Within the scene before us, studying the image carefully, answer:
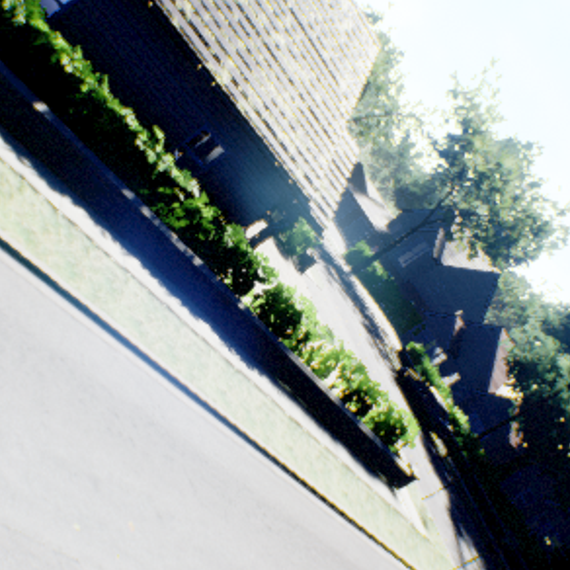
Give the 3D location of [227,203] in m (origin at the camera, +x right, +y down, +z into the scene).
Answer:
(-1.63, -2.24, 17.06)

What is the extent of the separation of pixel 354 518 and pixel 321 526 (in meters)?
2.21

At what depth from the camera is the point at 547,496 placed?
145 feet

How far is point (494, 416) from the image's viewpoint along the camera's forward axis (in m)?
48.7

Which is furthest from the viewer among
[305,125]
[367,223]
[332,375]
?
[367,223]

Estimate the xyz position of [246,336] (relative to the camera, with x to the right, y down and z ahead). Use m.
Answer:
(-1.02, 1.30, 15.98)

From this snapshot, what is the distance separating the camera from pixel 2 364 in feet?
25.0

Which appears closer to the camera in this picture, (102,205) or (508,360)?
(102,205)

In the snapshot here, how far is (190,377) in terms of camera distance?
12.1 meters

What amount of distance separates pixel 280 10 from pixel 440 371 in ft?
143

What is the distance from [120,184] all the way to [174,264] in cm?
232

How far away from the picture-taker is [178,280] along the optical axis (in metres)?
14.5

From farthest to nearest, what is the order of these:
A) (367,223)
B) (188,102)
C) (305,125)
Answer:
(367,223), (305,125), (188,102)

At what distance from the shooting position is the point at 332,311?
32.7 meters

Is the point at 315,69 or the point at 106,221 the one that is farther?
the point at 315,69

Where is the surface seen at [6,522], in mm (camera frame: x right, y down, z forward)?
(-2865, 2423, 6263)

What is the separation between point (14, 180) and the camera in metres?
10.5

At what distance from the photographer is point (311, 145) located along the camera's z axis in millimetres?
17495

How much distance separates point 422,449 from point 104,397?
2523cm

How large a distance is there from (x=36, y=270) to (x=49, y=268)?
28cm

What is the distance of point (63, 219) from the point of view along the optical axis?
11.2 m

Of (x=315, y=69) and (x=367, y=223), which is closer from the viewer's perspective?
(x=315, y=69)

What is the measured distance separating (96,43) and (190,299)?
20.3 feet
